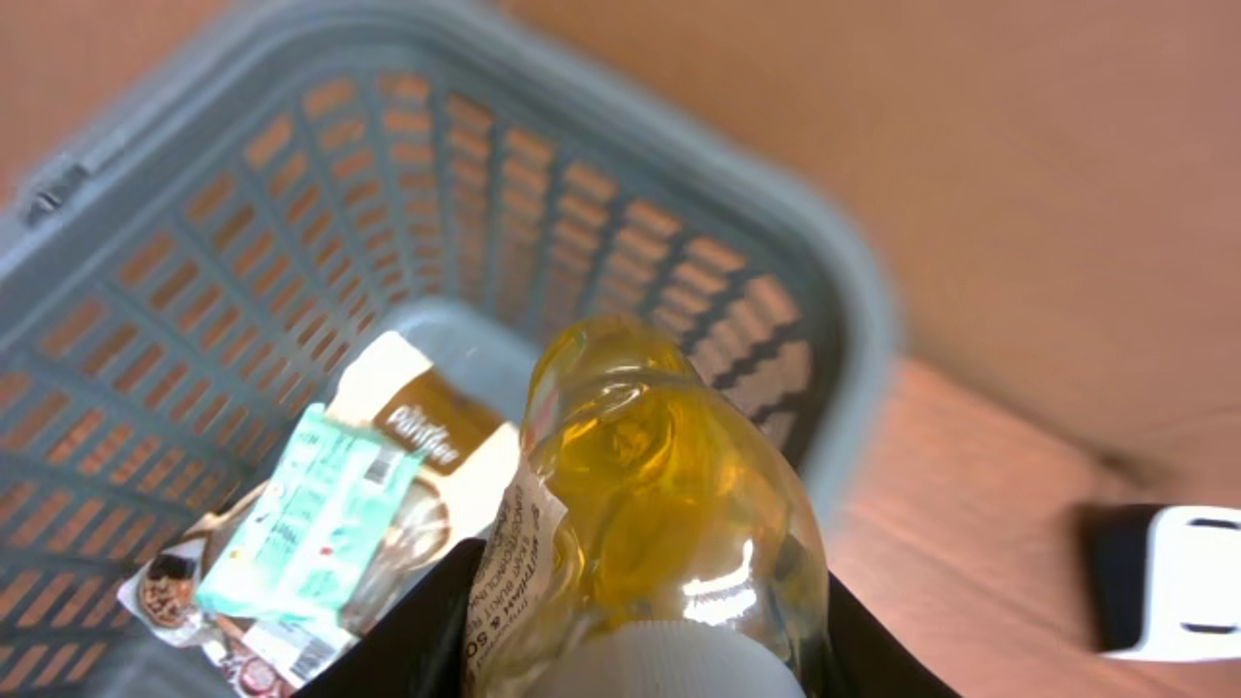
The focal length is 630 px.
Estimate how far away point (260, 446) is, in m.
0.390
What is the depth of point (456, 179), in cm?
34.9
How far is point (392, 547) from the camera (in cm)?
38.5
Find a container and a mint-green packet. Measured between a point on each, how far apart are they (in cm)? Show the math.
Container: at (377, 171), depth ≈ 34.7 cm
Mint-green packet: at (295, 559), depth ≈ 35.1 cm
Offset in the image plane ≈ 22.1 cm
Depth offset = 35.1 - 34.7 = 0.4 cm
Distance = sqrt(offset in the image plane^2 + depth offset^2) = sqrt(22.1^2 + 0.4^2) = 22.1 cm
